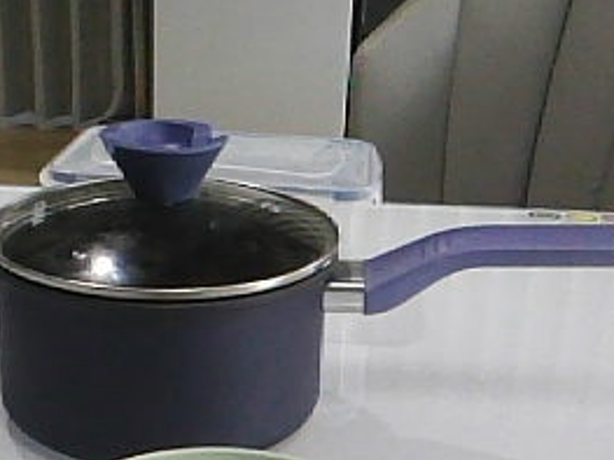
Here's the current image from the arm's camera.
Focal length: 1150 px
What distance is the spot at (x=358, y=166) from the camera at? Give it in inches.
The spot at (x=358, y=166) sits about 29.8 in away.

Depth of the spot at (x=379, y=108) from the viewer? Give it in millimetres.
Depth: 1704 mm.

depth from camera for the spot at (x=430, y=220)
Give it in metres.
It's roughly 0.917 m from the lens.

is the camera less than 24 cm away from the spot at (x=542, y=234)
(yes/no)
No

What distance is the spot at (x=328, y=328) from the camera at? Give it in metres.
Its depth is about 0.693 m.

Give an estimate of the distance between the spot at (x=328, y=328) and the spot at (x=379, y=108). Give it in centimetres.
Somewhere around 104.2 cm.

